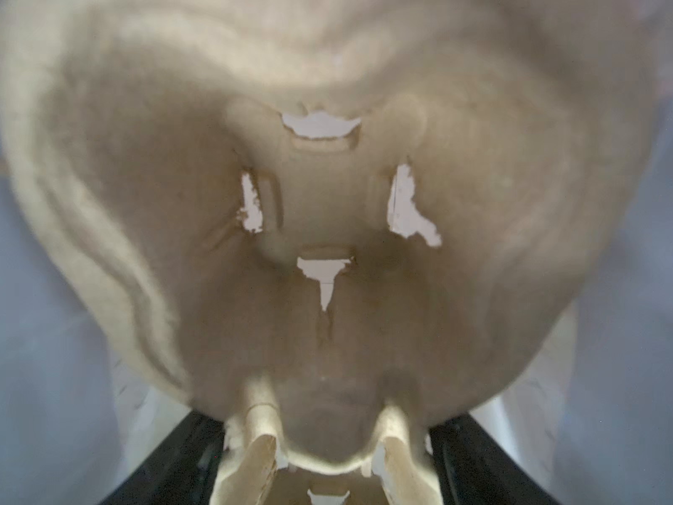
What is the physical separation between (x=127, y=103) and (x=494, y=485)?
0.104 m

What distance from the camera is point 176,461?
0.219 feet

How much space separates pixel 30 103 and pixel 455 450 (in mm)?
115

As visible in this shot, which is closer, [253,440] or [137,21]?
[137,21]

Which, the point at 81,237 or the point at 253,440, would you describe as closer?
the point at 81,237

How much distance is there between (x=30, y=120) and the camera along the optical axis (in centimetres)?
4.7

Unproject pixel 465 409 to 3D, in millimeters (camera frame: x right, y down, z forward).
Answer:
(34, 39, 78)

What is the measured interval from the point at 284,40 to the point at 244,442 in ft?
0.307

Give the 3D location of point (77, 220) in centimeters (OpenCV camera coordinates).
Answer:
(-5.2, -0.6, 5.4)

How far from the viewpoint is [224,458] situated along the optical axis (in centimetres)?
8.1

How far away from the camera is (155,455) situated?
0.066 m

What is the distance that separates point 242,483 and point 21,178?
0.084m

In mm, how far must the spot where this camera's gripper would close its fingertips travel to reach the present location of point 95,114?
95

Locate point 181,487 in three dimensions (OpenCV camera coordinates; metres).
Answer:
(-0.038, 0.054, 0.069)

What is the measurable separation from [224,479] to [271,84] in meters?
0.093

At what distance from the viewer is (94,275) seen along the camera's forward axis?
0.062m

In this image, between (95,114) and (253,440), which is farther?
(253,440)

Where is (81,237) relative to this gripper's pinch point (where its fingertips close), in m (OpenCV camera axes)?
(-0.049, -0.052, -0.040)

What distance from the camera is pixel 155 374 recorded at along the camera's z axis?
75 millimetres

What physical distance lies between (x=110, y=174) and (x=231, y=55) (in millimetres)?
34

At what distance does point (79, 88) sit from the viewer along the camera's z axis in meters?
0.047

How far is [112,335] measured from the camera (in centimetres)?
7.2

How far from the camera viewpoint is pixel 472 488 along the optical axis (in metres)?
0.069
